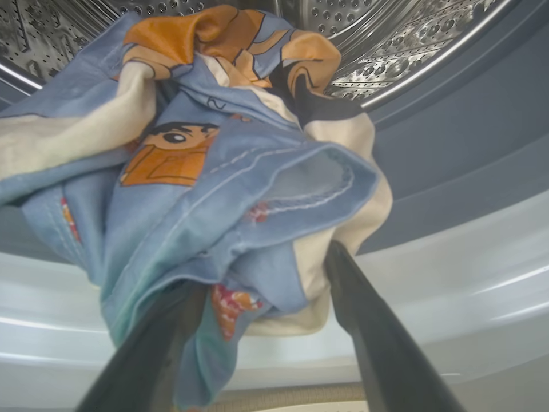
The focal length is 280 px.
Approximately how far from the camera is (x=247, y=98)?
10.7 cm

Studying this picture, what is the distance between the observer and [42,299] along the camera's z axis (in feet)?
0.43

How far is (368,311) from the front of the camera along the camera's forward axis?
0.228ft

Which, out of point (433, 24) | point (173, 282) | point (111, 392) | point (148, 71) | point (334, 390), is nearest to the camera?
point (111, 392)

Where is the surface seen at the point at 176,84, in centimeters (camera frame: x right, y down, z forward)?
(-4.1, -5.1, 11.6)

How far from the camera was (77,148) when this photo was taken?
0.09 meters

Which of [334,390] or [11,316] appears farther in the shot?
[334,390]

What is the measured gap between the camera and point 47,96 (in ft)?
0.36

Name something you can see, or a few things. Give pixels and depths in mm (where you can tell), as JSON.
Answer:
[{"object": "steel drum", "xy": [396, 34], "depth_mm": 326}, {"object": "clothes", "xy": [196, 172]}]

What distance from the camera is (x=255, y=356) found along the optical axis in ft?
0.51

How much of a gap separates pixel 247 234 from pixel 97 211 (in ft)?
0.18

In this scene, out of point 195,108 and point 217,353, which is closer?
point 217,353

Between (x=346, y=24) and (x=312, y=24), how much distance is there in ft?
0.15

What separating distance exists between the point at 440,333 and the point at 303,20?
380 mm

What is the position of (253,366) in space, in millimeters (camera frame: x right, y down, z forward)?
(-12, 90, 158)

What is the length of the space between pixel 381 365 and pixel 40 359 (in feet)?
0.55

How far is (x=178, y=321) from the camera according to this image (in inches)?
2.78

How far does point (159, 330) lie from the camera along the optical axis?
2.63 inches
